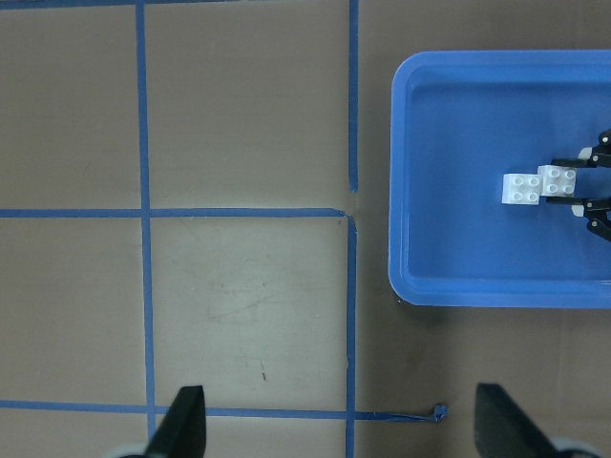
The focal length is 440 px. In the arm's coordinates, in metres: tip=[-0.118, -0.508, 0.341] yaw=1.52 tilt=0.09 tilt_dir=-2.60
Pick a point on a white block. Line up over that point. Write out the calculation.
White block: pixel (520, 186)
Spot straight below the gripper: (337, 268)
Error right in the image ≈ 0.197 m
Error up in the image ≈ 0.088 m
Image right, in the arm's axes = (cos(yaw), sin(yaw)) = (cos(1.52), sin(1.52)) = (0.051, 0.999)
Image up, in the arm's axes = (-sin(yaw), cos(yaw)) = (-0.999, 0.051)
Move = error right × image right + error up × image up = 0.197 × (0.051, 0.999) + 0.088 × (-0.999, 0.051) = (-0.078, 0.201) m
Target = tip + move = (-0.118, -0.508) + (-0.078, 0.201) = (-0.196, -0.307) m
Length of the move = √((-0.078)² + 0.201²) = 0.216 m
Lined up before the move (within 0.02 m)? 0.216 ≥ 0.02, so no
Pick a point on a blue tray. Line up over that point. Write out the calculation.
Blue tray: pixel (480, 114)
Spot straight below the gripper: (337, 268)
Error right in the image ≈ 0.161 m
Error up in the image ≈ 0.169 m
Image right, in the arm's axes = (cos(yaw), sin(yaw)) = (cos(1.52), sin(1.52)) = (0.051, 0.999)
Image up, in the arm's axes = (-sin(yaw), cos(yaw)) = (-0.999, 0.051)
Move = error right × image right + error up × image up = 0.161 × (0.051, 0.999) + 0.169 × (-0.999, 0.051) = (-0.161, 0.169) m
Target = tip + move = (-0.118, -0.508) + (-0.161, 0.169) = (-0.279, -0.339) m
Length of the move = √((-0.161)² + 0.169²) = 0.233 m
Lined up before the move (within 0.02 m)? 0.233 ≥ 0.02, so no
